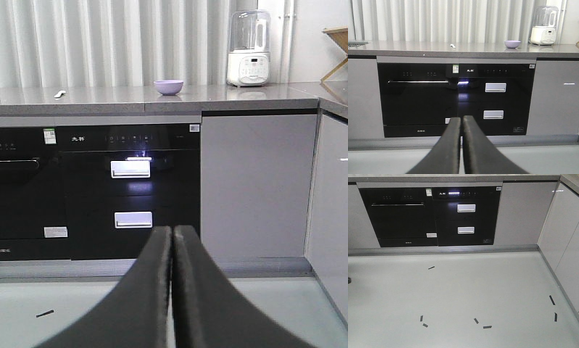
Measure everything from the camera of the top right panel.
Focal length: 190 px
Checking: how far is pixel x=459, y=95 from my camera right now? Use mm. Depth: 1516 mm.
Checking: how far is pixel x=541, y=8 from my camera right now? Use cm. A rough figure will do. The camera is 186 cm from pixel x=541, y=8.
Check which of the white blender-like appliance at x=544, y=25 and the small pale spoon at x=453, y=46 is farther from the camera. Looks like the white blender-like appliance.
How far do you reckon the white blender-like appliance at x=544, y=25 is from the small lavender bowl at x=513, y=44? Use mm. They're about 563 mm apart.
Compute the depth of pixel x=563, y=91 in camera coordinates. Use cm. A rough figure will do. Estimated at 157 cm.
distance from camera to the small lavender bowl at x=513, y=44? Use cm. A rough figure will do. Roughly 157 cm from the viewpoint.
